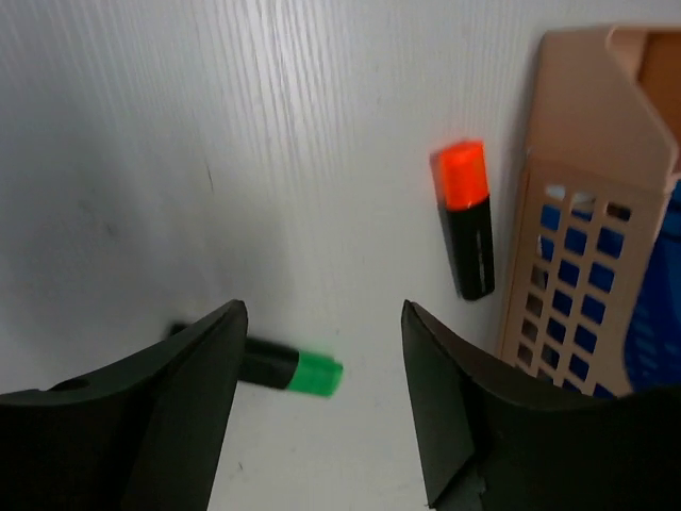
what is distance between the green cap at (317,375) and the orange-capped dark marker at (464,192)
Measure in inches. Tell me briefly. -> About 5.5 in, straight-line.
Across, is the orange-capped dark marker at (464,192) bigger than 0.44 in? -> yes
